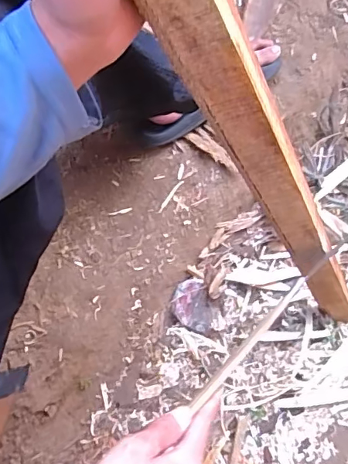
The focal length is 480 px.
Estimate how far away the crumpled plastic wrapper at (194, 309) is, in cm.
73.0
